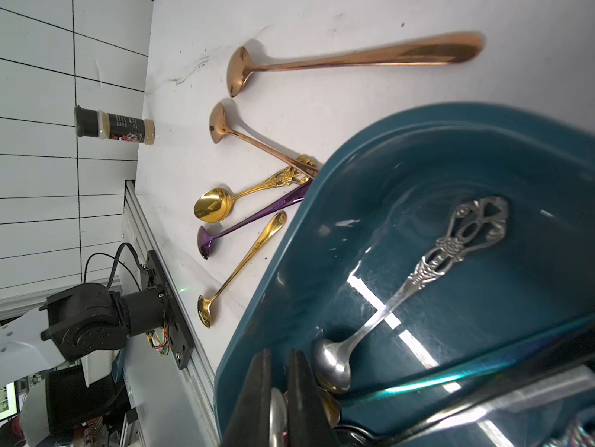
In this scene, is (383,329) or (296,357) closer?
(296,357)

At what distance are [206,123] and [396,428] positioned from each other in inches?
12.24

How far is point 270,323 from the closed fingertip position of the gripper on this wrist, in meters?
0.069

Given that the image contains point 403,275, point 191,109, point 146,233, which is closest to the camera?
point 403,275

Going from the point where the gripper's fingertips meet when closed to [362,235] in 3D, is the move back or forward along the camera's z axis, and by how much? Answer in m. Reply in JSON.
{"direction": "forward", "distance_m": 0.053}

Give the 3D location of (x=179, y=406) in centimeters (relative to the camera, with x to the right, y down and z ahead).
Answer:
(-20.8, 29.9, 42.2)

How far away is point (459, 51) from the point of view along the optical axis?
12.1 centimetres

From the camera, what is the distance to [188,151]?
32.5 cm

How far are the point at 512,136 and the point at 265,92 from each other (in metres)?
0.191

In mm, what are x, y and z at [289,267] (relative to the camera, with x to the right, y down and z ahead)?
(-5, 21, 128)

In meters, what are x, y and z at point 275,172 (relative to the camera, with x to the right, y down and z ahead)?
(-0.020, -0.041, 0.212)

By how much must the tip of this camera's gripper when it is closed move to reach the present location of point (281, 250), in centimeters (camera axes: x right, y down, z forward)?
(-0.1, -3.9, 2.2)

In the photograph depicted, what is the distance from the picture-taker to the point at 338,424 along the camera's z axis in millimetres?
63

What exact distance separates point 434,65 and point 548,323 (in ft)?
0.381

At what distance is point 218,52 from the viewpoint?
0.262 meters

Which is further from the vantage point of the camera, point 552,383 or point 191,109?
point 191,109

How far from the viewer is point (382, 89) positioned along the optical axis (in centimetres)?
14.7

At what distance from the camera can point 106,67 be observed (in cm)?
41.9

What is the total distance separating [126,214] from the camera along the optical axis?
56.2 centimetres

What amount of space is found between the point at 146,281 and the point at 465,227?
494mm

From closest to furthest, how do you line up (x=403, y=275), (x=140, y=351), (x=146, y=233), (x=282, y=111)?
(x=403, y=275)
(x=282, y=111)
(x=146, y=233)
(x=140, y=351)

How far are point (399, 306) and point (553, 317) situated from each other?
59 millimetres

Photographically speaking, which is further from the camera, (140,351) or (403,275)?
(140,351)

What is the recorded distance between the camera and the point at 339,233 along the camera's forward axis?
0.132 meters

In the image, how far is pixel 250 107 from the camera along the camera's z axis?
230 mm

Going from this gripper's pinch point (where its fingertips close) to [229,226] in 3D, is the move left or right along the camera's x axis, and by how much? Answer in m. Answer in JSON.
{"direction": "left", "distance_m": 0.069}

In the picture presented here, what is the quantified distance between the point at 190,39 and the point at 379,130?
32.8 centimetres
